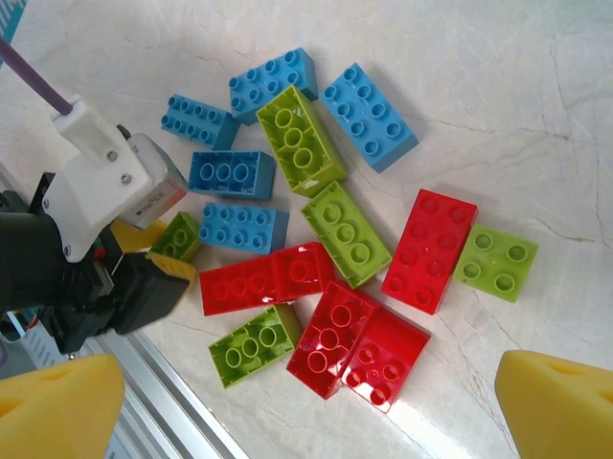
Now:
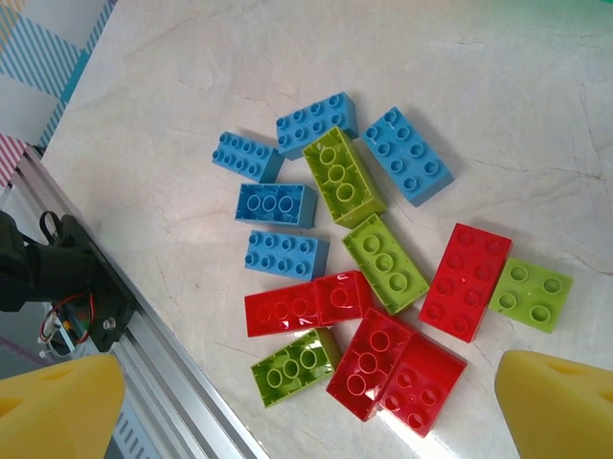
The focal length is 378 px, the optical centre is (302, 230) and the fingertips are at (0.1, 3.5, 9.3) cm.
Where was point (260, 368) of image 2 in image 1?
[218, 348]
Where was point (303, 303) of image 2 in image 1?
[261, 279]
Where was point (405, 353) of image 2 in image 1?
[367, 327]
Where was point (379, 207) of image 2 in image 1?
[340, 174]
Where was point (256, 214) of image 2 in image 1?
[209, 184]
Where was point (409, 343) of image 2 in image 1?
[371, 317]
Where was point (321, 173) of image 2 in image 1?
[277, 138]
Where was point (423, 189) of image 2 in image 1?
[385, 153]
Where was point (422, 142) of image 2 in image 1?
[384, 102]
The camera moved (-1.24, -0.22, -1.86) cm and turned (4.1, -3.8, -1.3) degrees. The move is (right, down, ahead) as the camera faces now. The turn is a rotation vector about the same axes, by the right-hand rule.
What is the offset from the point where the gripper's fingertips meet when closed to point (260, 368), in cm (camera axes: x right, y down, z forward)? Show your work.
In image 1: (218, 348)
Lens distortion: small
Corrected for the turn = (218, 348) rotated by (-4.1, 3.8, 1.3) degrees = (239, 375)
Parallax in x = 239 - 260 = -21 px
Pixels from centre = 239 - 302 = -63 px
Depth = (focal length * move right - pixels from centre * move ahead) / parallax = (378 * (-1.24) - (-63) * (-1.86)) / (-21) = (-468.72 - 117.18) / (-21) = -585.9 / (-21) = 27.9 cm
Right of the camera = (x - centre x) * depth / focal length = (260 - 302) * 27.9 / 378 = -3.1 cm
Down from the camera = (y - centre y) * depth / focal length = (368 - 230) * 27.9 / 378 = 10.2 cm
From the fingertips = (right, down, depth) - fingertips = (-3.1, 10.2, 27.9) - (0.1, 3.5, 9.3) = (-3.2, 6.7, 18.6) cm
Between the fingers? no
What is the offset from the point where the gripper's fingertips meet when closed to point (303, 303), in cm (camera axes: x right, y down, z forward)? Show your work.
In image 1: (261, 279)
Lens distortion: small
Corrected for the turn = (261, 279) rotated by (-4.1, 3.8, 1.3) degrees = (284, 306)
Parallax in x = 284 - 303 = -19 px
Pixels from centre = 284 - 302 = -18 px
Depth = (focal length * move right - pixels from centre * move ahead) / parallax = (378 * (-1.24) - (-18) * (-1.86)) / (-19) = (-468.72 - 33.48) / (-19) = -502.2 / (-19) = 26.4 cm
Right of the camera = (x - centre x) * depth / focal length = (303 - 302) * 26.4 / 378 = 0.1 cm
Down from the camera = (y - centre y) * depth / focal length = (303 - 230) * 26.4 / 378 = 5.1 cm
From the fingertips = (right, down, depth) - fingertips = (0.1, 5.1, 26.4) - (0.1, 3.5, 9.3) = (0.0, 1.6, 17.1) cm
Between the fingers? no
